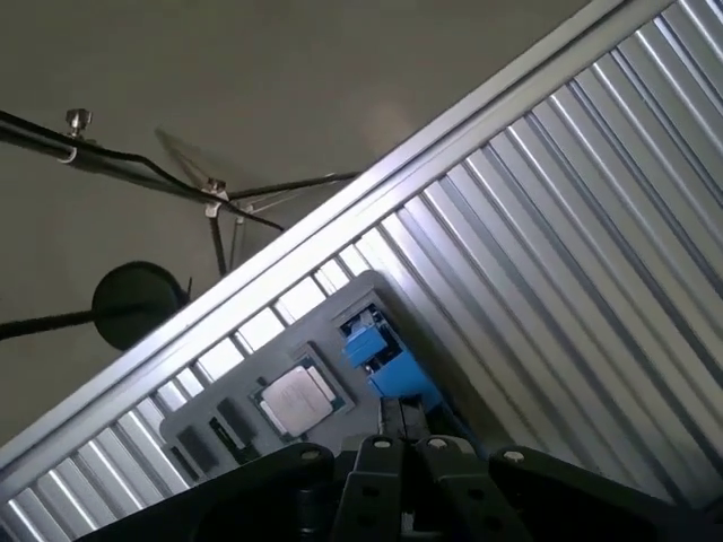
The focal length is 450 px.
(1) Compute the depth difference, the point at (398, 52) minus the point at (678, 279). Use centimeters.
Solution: 81.3 centimetres
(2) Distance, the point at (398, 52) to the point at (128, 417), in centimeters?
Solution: 109.8 centimetres
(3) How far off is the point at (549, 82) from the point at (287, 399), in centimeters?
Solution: 31.3 centimetres
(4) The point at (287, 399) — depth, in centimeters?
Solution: 32.8 centimetres
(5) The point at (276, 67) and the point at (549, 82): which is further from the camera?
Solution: the point at (276, 67)
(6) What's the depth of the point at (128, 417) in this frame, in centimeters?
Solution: 34.8 centimetres
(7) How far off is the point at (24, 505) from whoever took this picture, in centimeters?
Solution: 34.2 centimetres
